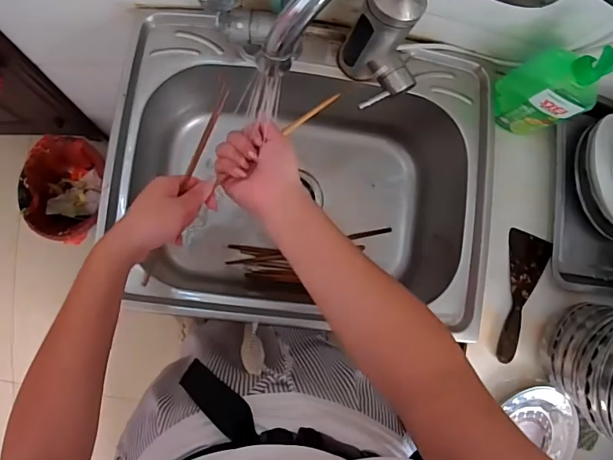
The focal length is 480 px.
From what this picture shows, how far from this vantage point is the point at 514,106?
0.65m

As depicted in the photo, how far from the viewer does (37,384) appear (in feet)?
1.04

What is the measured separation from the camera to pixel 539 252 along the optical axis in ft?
2.33

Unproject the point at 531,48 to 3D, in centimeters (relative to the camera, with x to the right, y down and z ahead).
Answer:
(32.2, -26.9, 60.5)

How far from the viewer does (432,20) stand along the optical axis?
63.9 centimetres

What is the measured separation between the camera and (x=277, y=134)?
51.1cm

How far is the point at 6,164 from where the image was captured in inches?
50.33

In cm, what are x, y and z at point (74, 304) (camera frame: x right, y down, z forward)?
(-19.1, 5.8, 36.0)

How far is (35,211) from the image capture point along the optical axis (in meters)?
1.09

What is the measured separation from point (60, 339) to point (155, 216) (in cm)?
13.8

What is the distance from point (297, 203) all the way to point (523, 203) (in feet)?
1.42

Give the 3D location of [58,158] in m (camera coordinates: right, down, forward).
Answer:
(-0.649, -0.202, 1.138)

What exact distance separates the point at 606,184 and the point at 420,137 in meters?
0.31

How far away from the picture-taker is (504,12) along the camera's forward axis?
1.684 ft

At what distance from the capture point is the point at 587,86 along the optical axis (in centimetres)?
52.8
